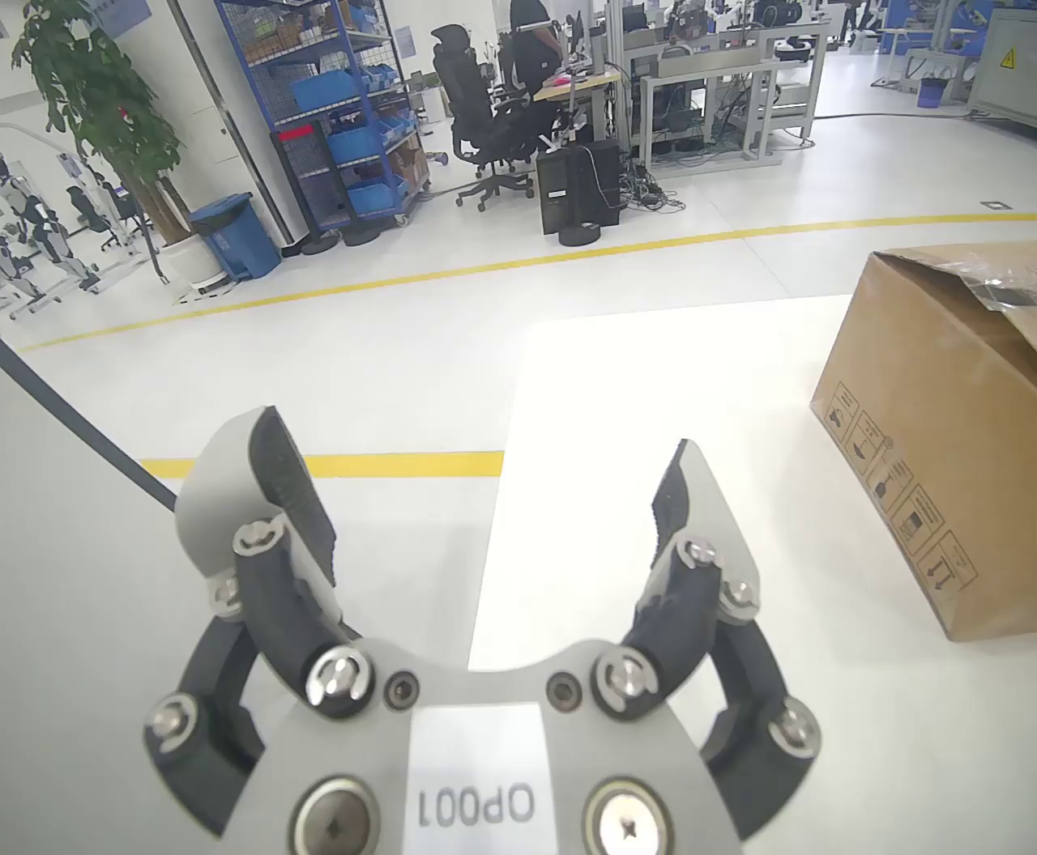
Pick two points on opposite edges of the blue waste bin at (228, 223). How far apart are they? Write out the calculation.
Real size ≈ 40.9 cm
Opposite edges: (213, 250), (262, 226)
Size in pixels = √((262 - 213)² + (250 - 226)²) = 55 px
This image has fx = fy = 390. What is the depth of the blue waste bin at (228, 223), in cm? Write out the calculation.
Depth = focal length × real size / size in pixels = 390 × 40.9 / 55 = 290.0 cm
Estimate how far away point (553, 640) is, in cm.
28.8
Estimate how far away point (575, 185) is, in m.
2.25
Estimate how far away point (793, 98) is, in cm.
268.6
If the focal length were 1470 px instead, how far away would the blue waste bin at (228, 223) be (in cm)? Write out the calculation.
Depth = focal length × real size / size in pixels = 1470 × 40.9 / 55 = 1093.1 cm
